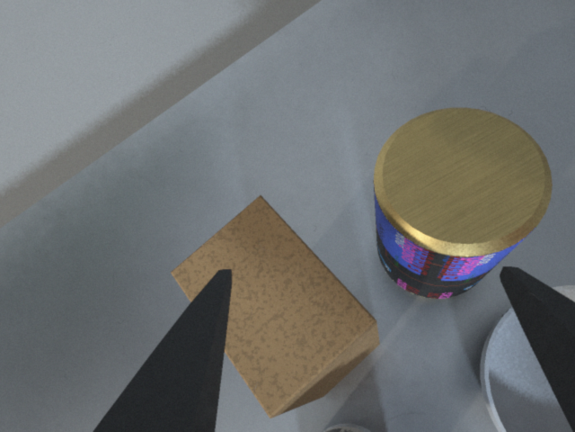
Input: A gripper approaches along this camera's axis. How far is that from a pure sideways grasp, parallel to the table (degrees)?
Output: 65
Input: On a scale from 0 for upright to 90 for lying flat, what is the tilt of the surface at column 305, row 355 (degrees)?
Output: 90
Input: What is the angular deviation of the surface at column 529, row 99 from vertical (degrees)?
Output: 90
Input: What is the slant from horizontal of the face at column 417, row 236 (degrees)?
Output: 44
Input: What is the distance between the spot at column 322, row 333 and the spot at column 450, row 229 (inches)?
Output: 3
